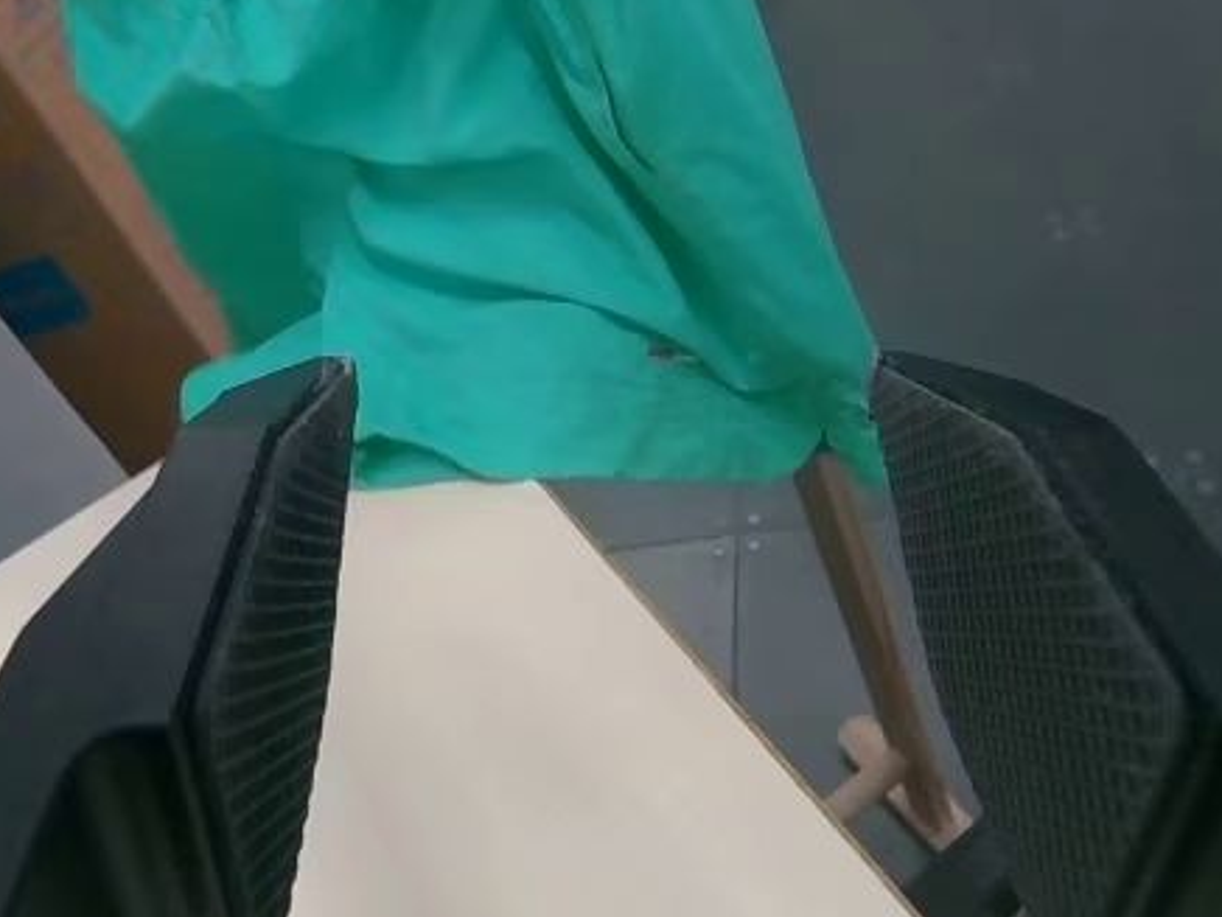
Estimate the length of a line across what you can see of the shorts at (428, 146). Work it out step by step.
Physical size: about 25.3 cm
Opposite edges: (174, 235), (762, 30)
Size in the image = sqrt((762 - 174)^2 + (235 - 30)^2) = 623 px
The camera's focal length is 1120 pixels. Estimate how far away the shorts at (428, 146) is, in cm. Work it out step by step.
Distance = focal length * physical size / size in the image = 1120 * 25.3 / 623 = 45.5 cm
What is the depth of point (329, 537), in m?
0.092
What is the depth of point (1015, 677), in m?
0.077
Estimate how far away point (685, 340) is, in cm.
43.4
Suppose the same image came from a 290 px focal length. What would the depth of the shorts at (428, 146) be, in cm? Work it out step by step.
Distance = focal length * physical size / size in the image = 290 * 25.3 / 623 = 11.8 cm
